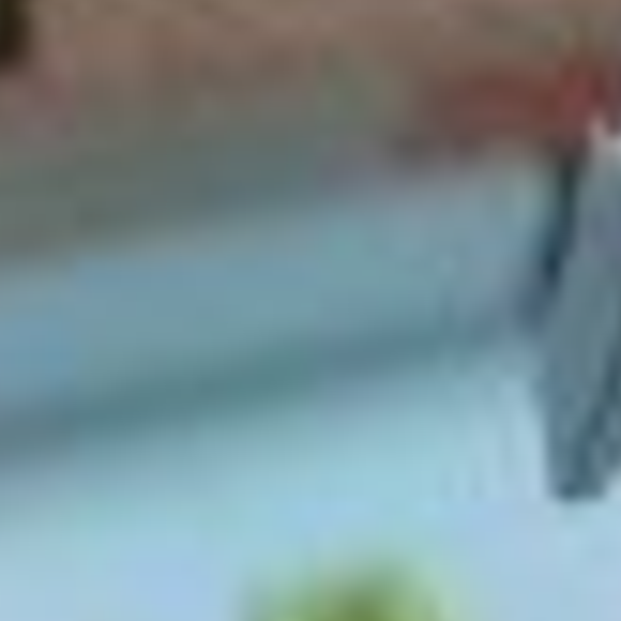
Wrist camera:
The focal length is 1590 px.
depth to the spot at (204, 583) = 14.5 inches
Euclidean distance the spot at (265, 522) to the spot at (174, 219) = 3.3 inches
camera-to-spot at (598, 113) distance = 14.0 inches
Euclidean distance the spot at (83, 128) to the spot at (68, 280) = 2.0 inches
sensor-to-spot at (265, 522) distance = 15.0 inches
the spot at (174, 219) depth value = 13.4 inches
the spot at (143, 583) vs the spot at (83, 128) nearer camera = the spot at (83, 128)
